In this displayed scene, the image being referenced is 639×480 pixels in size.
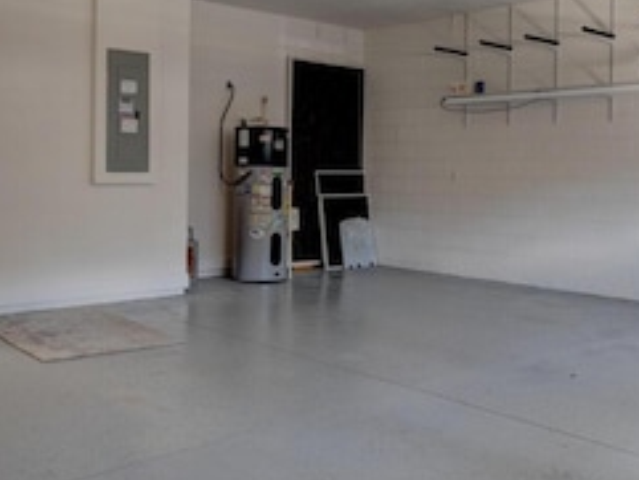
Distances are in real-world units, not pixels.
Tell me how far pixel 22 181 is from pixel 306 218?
3389 mm

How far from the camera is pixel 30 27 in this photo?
5.95 m

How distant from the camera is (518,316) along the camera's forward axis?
600 cm

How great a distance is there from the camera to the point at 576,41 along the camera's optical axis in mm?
6953

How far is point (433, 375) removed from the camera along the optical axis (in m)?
4.34

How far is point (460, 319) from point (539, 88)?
2.81 m

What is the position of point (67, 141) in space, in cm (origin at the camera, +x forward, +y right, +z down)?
(624, -203, -83)

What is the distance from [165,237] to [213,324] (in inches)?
59.6

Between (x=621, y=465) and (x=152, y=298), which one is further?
(x=152, y=298)

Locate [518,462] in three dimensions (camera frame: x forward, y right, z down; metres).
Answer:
(3.09, 0.82, 0.89)

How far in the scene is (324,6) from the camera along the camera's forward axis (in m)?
7.76

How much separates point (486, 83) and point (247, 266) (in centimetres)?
318

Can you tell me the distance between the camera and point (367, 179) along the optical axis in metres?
9.21

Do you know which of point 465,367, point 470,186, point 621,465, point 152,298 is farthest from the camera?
point 470,186

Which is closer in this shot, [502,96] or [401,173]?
[502,96]

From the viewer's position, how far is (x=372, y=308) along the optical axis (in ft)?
20.7

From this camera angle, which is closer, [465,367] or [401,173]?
[465,367]

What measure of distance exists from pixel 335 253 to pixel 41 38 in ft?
13.3

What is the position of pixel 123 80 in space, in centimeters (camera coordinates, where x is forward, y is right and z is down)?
(642, -165, -139)

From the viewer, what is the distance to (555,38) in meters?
7.11

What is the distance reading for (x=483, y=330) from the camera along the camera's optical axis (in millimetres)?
5524

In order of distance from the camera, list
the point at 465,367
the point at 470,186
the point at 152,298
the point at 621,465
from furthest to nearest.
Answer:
1. the point at 470,186
2. the point at 152,298
3. the point at 465,367
4. the point at 621,465

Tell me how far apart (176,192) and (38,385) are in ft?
9.71
